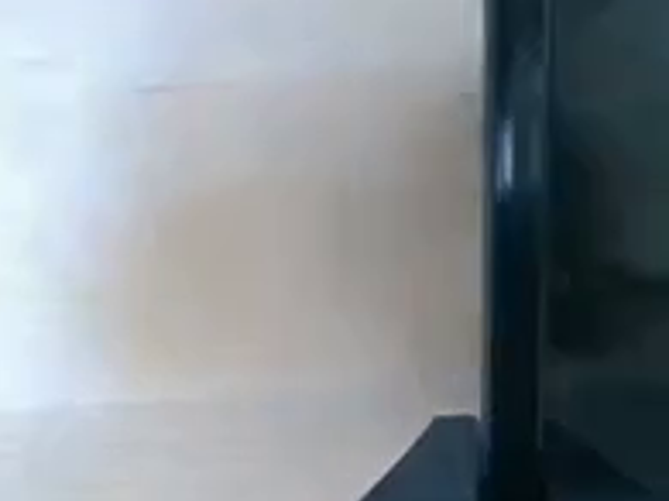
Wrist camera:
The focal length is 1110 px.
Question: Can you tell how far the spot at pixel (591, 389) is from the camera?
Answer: ~0.155 meters.

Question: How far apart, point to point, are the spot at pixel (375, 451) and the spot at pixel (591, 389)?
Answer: ~0.032 meters.

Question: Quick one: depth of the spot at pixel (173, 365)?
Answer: ~0.160 meters.

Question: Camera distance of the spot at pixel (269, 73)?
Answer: ~0.150 meters.

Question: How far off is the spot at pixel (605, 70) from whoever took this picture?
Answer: ~0.147 meters.

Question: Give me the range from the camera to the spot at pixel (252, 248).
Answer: ~0.156 meters.

